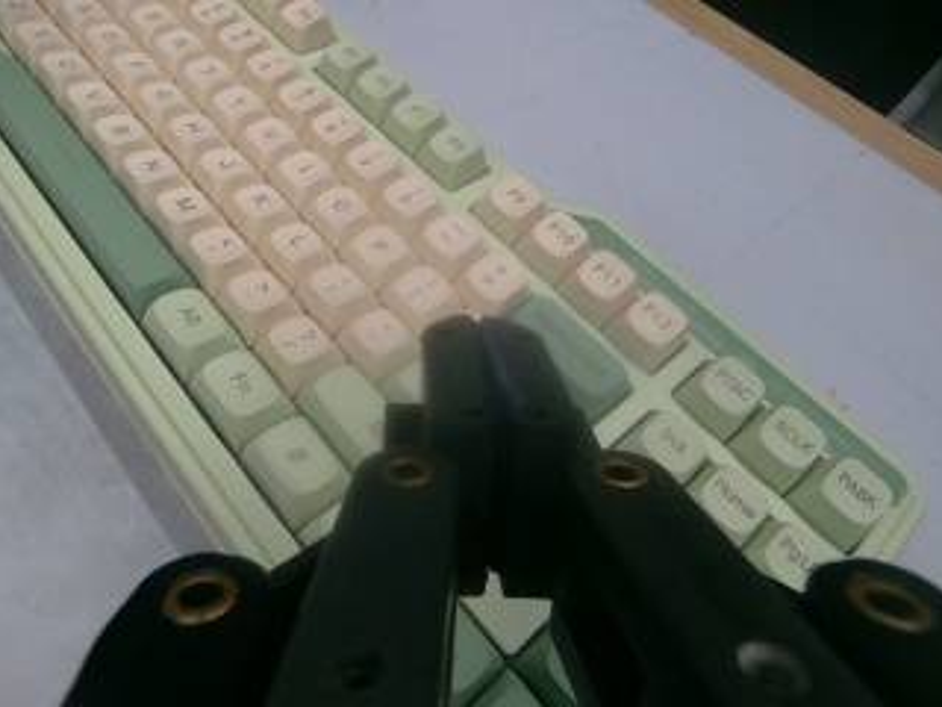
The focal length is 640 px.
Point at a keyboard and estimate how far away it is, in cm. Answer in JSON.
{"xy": [257, 207], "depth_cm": 18.5}
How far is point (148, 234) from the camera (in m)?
0.176
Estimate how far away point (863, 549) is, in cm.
15.9
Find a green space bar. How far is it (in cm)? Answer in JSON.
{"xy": [139, 269], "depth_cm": 16.7}
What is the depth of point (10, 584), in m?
0.144
